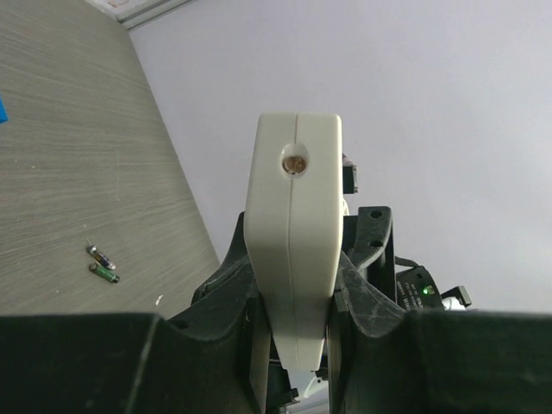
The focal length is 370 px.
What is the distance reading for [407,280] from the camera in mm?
304

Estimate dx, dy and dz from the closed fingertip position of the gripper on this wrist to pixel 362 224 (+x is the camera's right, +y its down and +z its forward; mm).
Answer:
(49, -7, 92)

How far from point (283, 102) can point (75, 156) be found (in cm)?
44.8

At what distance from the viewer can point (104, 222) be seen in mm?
537

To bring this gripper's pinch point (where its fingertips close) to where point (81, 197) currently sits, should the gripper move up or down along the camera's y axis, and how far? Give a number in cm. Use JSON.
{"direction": "up", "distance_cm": 3.1}

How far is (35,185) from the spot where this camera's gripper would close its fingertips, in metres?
0.414

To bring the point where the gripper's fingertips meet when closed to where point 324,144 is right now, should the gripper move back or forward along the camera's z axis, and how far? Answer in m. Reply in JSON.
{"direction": "back", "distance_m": 0.066}

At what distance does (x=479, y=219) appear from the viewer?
796 mm

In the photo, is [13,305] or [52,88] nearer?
[13,305]

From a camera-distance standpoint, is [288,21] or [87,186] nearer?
[87,186]

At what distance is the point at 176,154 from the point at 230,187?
0.142m

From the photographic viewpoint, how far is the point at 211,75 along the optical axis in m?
0.848

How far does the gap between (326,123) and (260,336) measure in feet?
0.203

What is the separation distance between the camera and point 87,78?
632 millimetres

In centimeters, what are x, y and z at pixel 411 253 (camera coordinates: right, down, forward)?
(30.9, 10.5, 82.6)

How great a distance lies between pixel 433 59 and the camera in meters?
0.773

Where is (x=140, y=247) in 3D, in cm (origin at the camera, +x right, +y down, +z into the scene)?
(-21.2, 6.3, 59.9)

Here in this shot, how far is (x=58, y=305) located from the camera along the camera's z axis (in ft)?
1.363

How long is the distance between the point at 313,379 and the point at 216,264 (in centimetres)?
37.6

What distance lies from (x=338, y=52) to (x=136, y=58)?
0.448m

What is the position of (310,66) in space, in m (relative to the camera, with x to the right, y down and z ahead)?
(0.078, -0.307, 0.813)

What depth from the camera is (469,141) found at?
0.780 meters

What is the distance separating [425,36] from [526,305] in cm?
64.2

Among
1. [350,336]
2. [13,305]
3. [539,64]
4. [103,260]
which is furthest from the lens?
[539,64]

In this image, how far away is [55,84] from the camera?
21.56 inches

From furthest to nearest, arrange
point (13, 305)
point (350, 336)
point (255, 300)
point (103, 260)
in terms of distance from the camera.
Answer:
1. point (103, 260)
2. point (13, 305)
3. point (255, 300)
4. point (350, 336)

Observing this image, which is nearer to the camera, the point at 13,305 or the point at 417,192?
the point at 13,305
